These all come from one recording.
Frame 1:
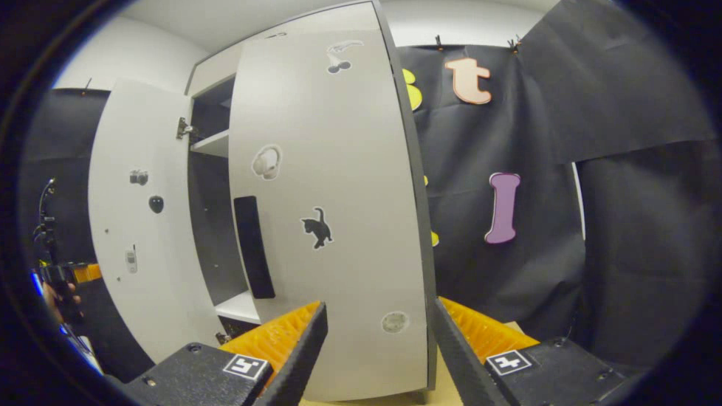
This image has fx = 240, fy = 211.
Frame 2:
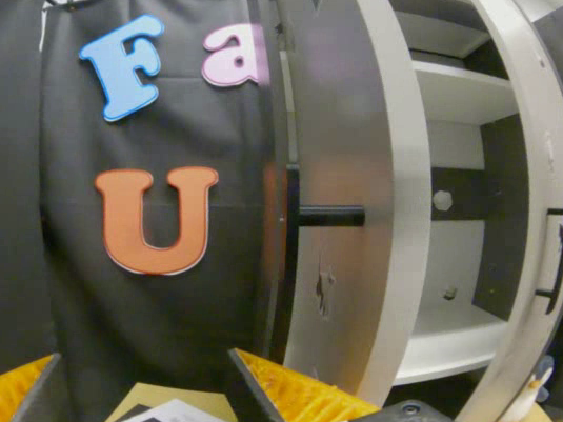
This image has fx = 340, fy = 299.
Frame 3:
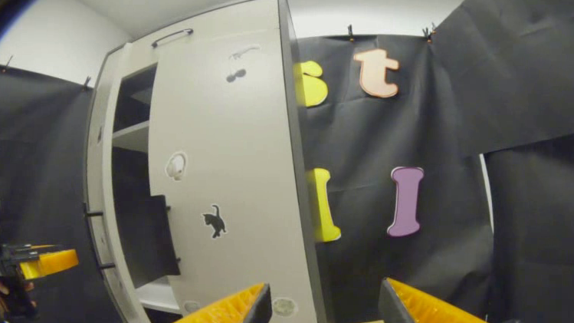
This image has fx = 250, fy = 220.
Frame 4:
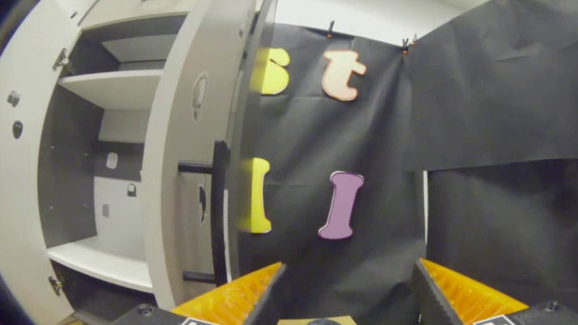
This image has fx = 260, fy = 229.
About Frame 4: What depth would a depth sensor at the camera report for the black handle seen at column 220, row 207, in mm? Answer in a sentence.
That's 179mm.
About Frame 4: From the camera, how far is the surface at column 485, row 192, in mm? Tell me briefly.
Roughly 549mm.
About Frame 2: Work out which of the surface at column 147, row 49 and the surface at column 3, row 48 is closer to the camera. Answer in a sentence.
It's the surface at column 3, row 48.
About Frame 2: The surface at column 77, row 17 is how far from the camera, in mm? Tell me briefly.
Estimated at 736mm.
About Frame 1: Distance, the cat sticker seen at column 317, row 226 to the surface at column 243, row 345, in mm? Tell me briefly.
About 263mm.
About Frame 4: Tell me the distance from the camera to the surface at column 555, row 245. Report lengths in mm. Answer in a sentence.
That's 319mm.
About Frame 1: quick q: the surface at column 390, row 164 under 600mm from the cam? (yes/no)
yes
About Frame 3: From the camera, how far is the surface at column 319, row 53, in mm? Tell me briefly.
Roughly 997mm.
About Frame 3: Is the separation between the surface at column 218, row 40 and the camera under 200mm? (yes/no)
no
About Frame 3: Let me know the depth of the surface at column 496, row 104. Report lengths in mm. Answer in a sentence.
The depth is 526mm.
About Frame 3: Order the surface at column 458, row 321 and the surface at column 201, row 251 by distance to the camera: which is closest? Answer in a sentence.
The surface at column 458, row 321 is nearer.
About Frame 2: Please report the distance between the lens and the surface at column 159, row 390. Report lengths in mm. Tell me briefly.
Somewhere near 769mm.
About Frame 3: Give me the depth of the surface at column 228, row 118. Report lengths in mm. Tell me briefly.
Roughly 409mm from the viewpoint.
